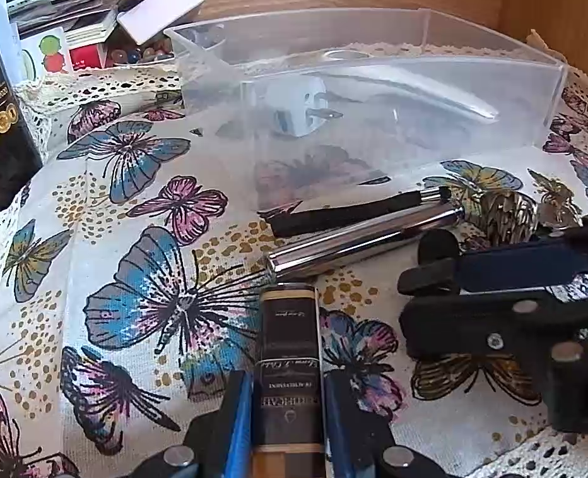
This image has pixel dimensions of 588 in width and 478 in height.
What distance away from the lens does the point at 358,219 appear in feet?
0.60

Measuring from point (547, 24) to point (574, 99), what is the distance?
110 millimetres

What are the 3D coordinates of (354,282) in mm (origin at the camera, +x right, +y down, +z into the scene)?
(25, 18, 159)

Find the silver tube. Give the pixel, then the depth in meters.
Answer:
[363,244], 0.165 meters

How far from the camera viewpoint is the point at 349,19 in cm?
29.7

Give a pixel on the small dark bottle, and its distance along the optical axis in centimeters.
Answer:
(290, 383), 11.4 centimeters

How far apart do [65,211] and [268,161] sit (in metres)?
0.13

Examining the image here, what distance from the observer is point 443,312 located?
0.11 m

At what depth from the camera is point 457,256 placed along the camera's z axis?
0.14 metres

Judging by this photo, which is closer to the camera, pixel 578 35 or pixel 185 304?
pixel 185 304

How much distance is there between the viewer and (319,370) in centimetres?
11.7

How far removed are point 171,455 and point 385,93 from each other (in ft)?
0.55

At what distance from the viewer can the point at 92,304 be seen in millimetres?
145

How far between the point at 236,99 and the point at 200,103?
0.08 metres

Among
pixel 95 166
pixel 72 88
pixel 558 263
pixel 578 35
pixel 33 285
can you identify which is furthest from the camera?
pixel 578 35

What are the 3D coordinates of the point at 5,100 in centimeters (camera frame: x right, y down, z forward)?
(-19.0, -9.9, 19.5)

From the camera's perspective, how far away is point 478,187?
8.31 inches

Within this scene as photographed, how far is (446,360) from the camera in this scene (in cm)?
13.0

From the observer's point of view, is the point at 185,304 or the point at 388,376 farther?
the point at 185,304

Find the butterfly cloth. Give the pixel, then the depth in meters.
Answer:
(139, 282), 0.156 meters
